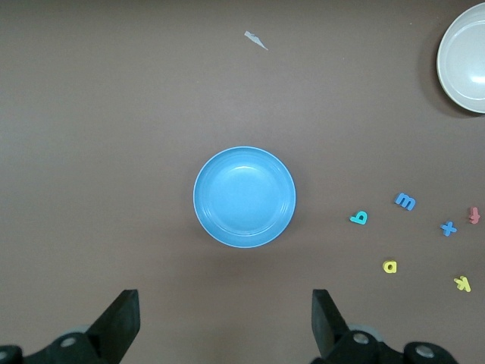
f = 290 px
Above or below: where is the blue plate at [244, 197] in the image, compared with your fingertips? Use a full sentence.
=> The blue plate at [244, 197] appears above the fingertips in the image.
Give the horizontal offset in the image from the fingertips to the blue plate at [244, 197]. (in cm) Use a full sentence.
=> Seen from the wrist camera, the blue plate is offset from the fingertips by 0.9 cm right.
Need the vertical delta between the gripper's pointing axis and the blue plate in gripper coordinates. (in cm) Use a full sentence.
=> For the arm to point straight at the blue plate, its up/down shift in the gripper's own frame is 0.1 cm up.
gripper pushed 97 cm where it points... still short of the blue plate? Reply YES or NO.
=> NO
